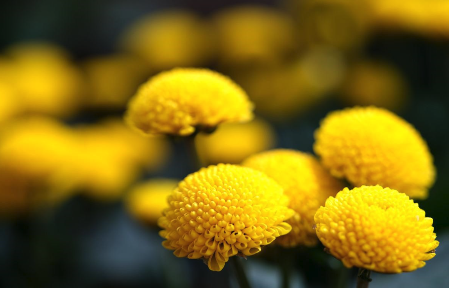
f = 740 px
Prompt: Judging by depth only, is the point at (209, 112) nearer to the viewer than the point at (404, 219)?
A. Yes B. No
Response: B. No

Prompt: depth from camera for the rounded flower dome located at (224, 215)
A. 36 centimetres B. 11 centimetres C. 20 centimetres
Response: C. 20 centimetres

Prompt: I want to know how far the point at (176, 81) is from the camera.
A. 11 centimetres B. 22 centimetres C. 3 centimetres D. 6 centimetres
Response: B. 22 centimetres

Prompt: Depth reading at the point at (261, 198)?
A. 37 centimetres B. 20 centimetres C. 11 centimetres D. 6 centimetres
Response: B. 20 centimetres

Prompt: How far do you reckon the rounded flower dome located at (224, 215) is from the point at (209, 112)?
A. 2 centimetres B. 4 centimetres C. 8 centimetres D. 1 centimetre
Response: B. 4 centimetres

